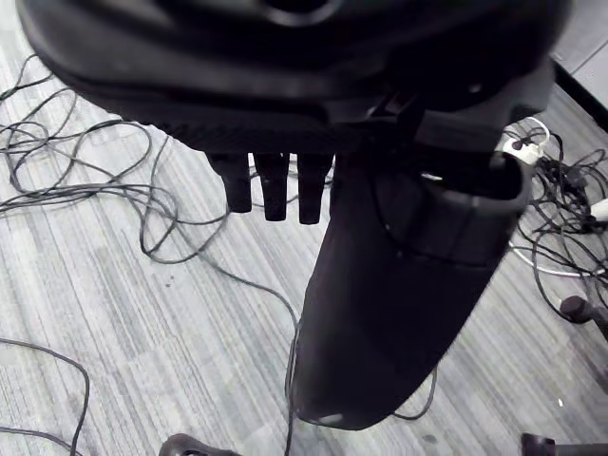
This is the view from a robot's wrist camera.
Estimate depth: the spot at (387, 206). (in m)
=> ~0.062 meters.
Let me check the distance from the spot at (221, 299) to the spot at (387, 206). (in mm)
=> ~607 millimeters.
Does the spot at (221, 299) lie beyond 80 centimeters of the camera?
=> No.
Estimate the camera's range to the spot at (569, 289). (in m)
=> ~0.821 meters.
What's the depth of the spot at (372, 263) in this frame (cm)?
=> ~6.8 centimeters.
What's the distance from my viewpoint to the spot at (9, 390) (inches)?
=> ~18.9 inches.
